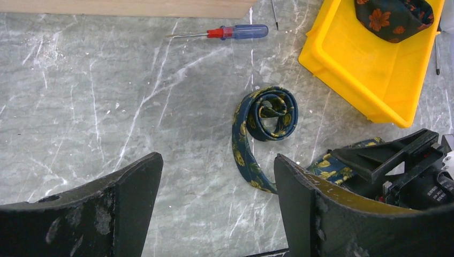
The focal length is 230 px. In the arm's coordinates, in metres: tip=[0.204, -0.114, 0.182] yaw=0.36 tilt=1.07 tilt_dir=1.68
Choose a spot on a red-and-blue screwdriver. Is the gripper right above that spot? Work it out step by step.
Red-and-blue screwdriver: pixel (230, 32)
Where the gripper would land: (169, 157)
Error right in the image ≈ 0.078 m
Error up in the image ≈ 0.184 m
Image right, in the arm's axes = (cos(yaw), sin(yaw)) = (cos(0.36), sin(0.36)) = (0.936, 0.352)
Image up, in the arm's axes = (-sin(yaw), cos(yaw)) = (-0.352, 0.936)
Move = error right × image right + error up × image up = 0.078 × (0.936, 0.352) + 0.184 × (-0.352, 0.936) = (0.008, 0.200) m
Goal = tip + move = (0.204, -0.114) + (0.008, 0.200) = (0.212, 0.086) m
Distance to move = √(0.008² + 0.200²) = 0.200 m
Lined up (within 0.02 m)? 0.200 ≥ 0.02, so no
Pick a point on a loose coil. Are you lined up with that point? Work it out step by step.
Loose coil: pixel (270, 113)
Where the gripper would land: (169, 157)
Error right in the image ≈ 0.141 m
Error up in the image ≈ 0.066 m
Image right, in the arm's axes = (cos(yaw), sin(yaw)) = (cos(0.36), sin(0.36)) = (0.936, 0.352)
Image up, in the arm's axes = (-sin(yaw), cos(yaw)) = (-0.352, 0.936)
Move = error right × image right + error up × image up = 0.141 × (0.936, 0.352) + 0.066 × (-0.352, 0.936) = (0.109, 0.111) m
Goal = tip + move = (0.204, -0.114) + (0.109, 0.111) = (0.313, -0.003) m
Distance to move = √(0.109² + 0.111²) = 0.156 m
Lined up (within 0.02 m)? 0.156 ≥ 0.02, so no
